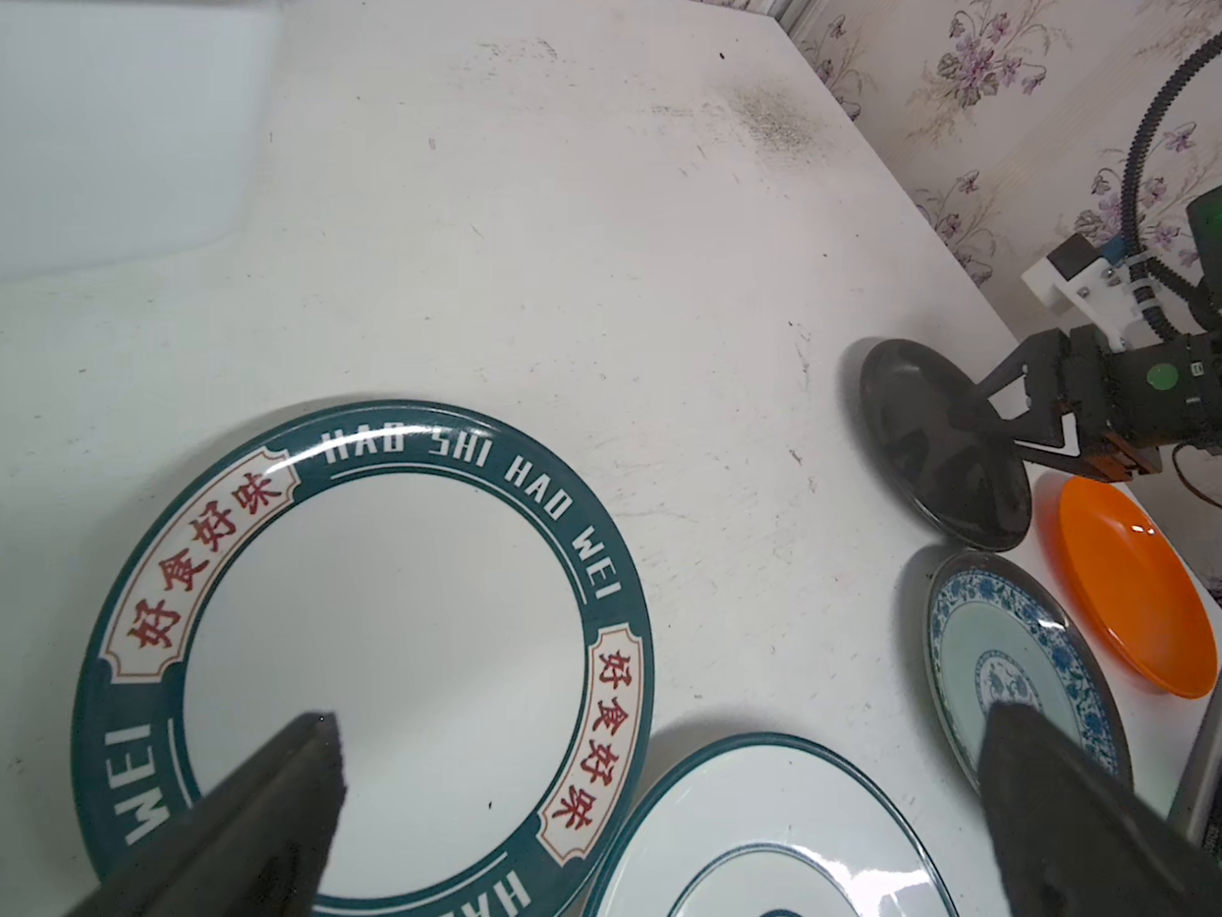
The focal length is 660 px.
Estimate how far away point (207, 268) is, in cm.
27.6
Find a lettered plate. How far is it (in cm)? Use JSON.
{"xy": [389, 569], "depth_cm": 24.6}
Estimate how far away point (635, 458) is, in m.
0.33
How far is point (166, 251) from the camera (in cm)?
26.4
